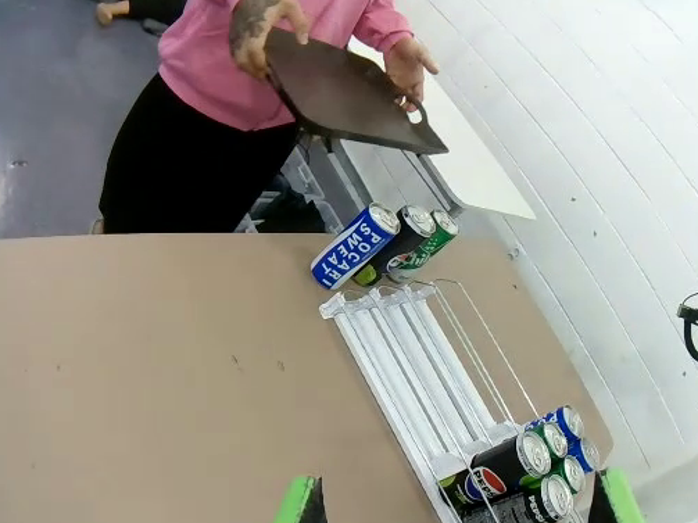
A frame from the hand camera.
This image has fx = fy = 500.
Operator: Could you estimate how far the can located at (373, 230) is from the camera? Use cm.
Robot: Around 62.2 cm.
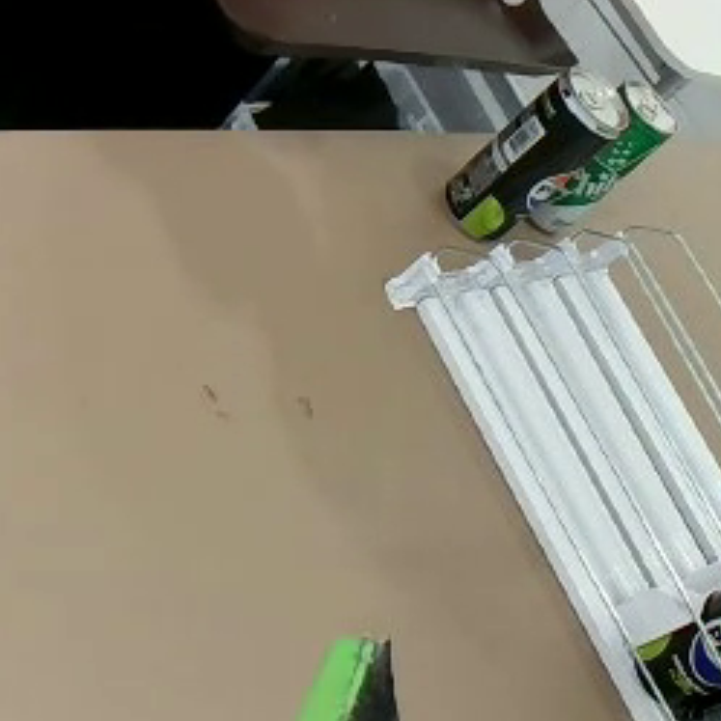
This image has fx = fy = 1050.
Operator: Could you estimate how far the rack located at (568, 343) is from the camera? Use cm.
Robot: Around 73.6 cm.
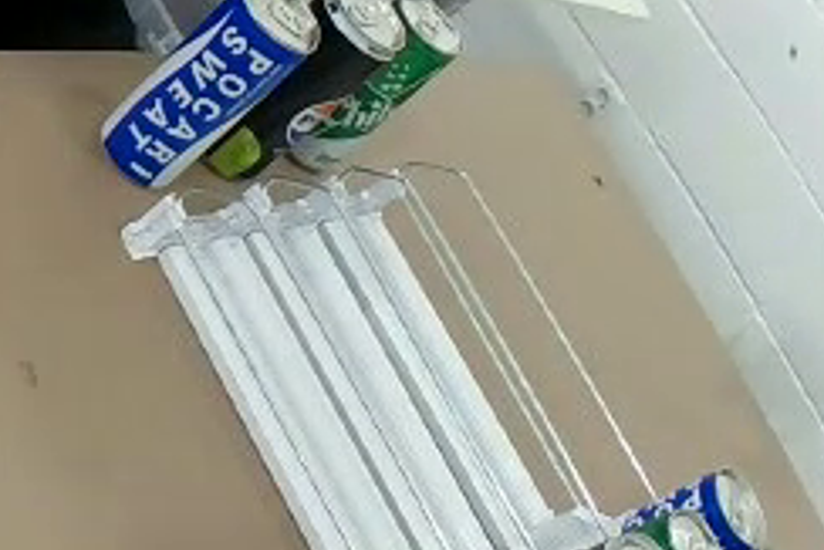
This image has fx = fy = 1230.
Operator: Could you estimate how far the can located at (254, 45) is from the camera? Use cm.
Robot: Around 62.2 cm.
